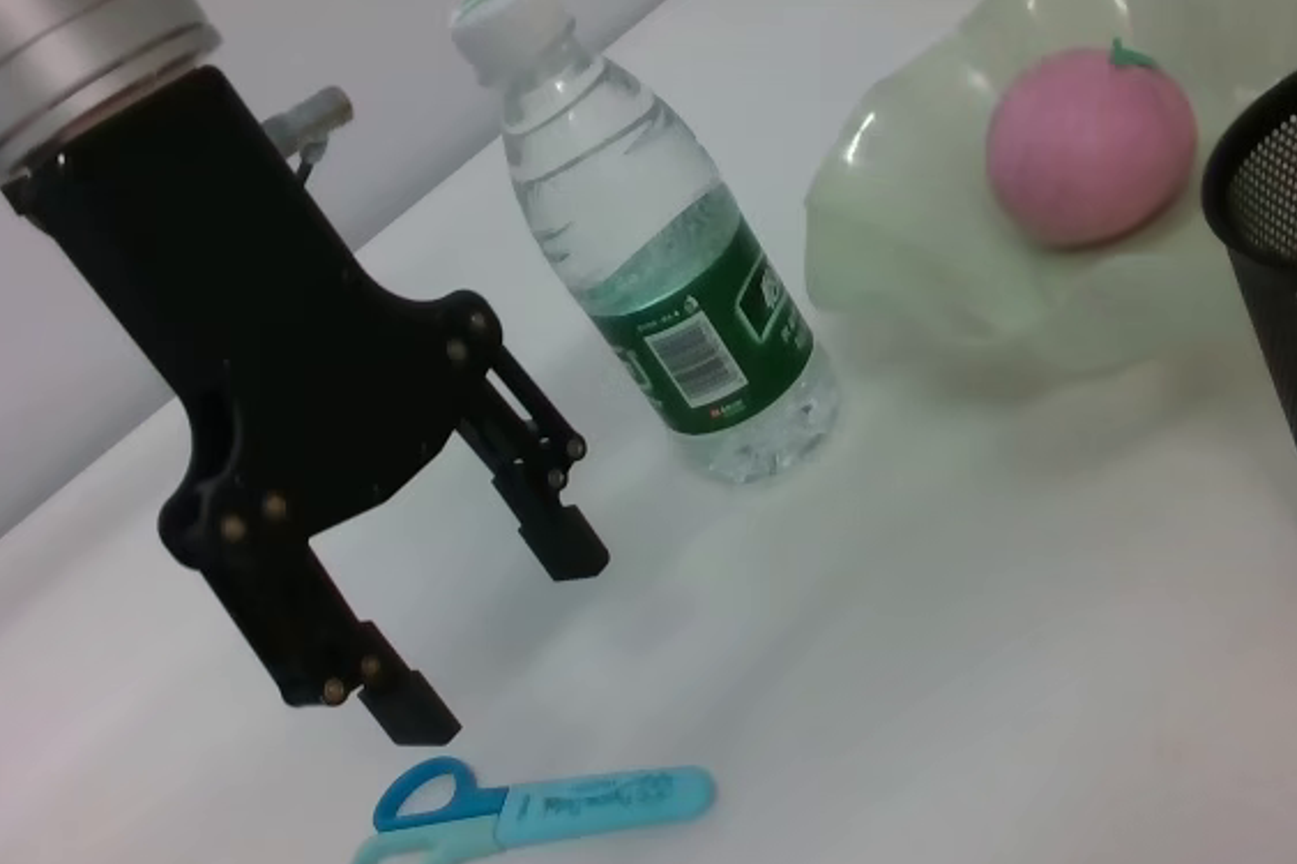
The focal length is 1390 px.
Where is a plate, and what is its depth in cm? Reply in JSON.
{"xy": [950, 273], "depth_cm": 48.1}
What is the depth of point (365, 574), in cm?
56.0
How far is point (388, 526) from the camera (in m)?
0.579
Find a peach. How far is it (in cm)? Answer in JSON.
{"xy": [1093, 139], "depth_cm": 43.6}
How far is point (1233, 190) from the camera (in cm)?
29.6
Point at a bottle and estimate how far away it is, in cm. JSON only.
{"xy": [662, 296], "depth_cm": 42.3}
